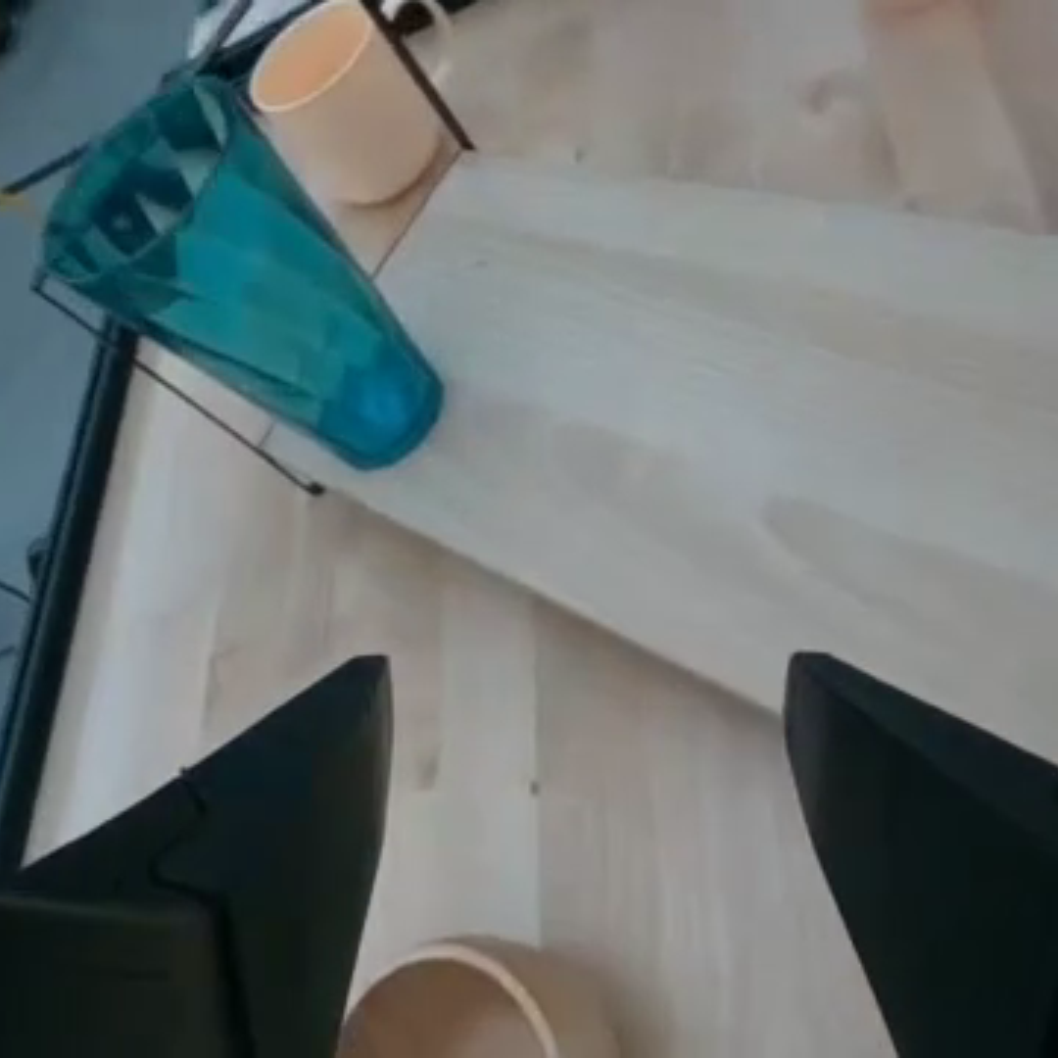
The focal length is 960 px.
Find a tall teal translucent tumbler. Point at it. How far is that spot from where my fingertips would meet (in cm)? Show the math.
Where the fingertips would meet: pixel (595, 704), depth ≈ 11.0 cm
Tall teal translucent tumbler: pixel (189, 236), depth ≈ 30.4 cm
Forward = object depth - fingertip depth = 30.4 - 11.0 = 19.4 cm
Right of the fingertips ≈ -11.2 cm
Down from the fingertips ≈ -11.6 cm
Total distance = sqrt(forward^2 + right^2 + down^2) = sqrt(19.4^2 + (-11.2)^2 + (-11.6)^2) = 25.2 cm
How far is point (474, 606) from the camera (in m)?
0.428
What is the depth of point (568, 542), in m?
0.365
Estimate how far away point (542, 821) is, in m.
0.368
